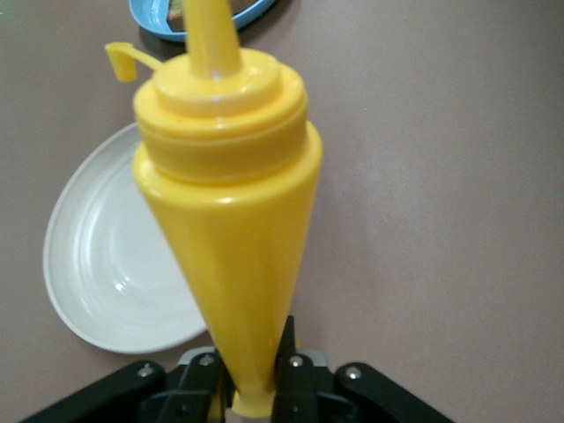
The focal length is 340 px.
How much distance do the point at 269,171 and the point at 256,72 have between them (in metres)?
0.02

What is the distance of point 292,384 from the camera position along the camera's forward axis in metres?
0.10

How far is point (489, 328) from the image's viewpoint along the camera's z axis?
7.75 inches

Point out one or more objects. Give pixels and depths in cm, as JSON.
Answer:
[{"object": "bottle", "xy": [229, 194], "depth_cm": 7.1}]

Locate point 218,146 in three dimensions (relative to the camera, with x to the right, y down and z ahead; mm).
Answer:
(-13, -13, 66)

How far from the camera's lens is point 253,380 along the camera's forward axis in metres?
0.12

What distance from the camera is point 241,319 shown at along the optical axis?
0.310 feet

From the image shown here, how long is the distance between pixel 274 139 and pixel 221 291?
4.1 cm

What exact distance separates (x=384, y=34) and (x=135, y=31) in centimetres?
29.9

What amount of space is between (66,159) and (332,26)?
0.30 metres

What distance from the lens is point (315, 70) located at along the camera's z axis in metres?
0.32

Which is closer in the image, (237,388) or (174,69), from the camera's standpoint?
(174,69)

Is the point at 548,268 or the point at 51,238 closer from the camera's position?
the point at 548,268

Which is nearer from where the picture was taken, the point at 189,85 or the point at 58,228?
the point at 189,85

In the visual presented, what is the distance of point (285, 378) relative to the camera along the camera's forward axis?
110mm

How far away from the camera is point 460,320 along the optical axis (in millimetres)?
202

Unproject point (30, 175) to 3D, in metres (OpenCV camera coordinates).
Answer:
(-0.259, -0.038, 0.345)

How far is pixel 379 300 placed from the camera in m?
0.22
